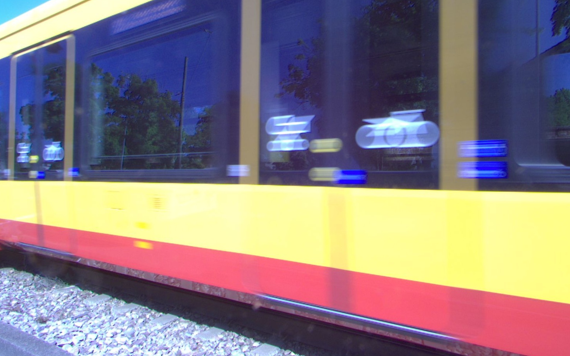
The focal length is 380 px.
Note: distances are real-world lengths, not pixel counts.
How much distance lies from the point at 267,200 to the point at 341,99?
0.88 metres

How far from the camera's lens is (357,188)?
2.31 m

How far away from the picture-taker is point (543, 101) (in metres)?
1.84

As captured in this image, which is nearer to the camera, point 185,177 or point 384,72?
point 185,177

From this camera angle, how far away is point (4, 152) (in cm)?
518

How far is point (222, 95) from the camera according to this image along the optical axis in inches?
119

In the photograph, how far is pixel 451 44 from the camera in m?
1.96

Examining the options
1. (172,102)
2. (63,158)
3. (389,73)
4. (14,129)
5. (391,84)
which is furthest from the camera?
(14,129)

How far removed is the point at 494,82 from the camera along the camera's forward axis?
1.91 metres

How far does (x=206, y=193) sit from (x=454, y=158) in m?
1.91

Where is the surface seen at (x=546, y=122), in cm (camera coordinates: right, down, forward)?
(134, -27, 185)

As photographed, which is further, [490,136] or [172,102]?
[172,102]

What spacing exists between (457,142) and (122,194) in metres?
3.07

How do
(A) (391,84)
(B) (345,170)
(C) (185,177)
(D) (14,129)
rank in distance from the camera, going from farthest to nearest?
(D) (14,129), (A) (391,84), (C) (185,177), (B) (345,170)

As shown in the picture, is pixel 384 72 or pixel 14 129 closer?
pixel 384 72

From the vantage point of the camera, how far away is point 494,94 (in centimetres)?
189

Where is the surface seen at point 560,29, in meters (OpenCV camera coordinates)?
(1.37, -0.71, 1.78)

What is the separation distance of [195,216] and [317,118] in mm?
1367

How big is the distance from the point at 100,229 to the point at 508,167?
3.76 m

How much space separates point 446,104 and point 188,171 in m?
2.06

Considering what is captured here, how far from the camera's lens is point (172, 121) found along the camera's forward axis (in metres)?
3.54

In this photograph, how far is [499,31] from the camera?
6.38 feet

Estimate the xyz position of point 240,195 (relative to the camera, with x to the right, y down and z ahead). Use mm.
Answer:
(-321, 127, 2853)
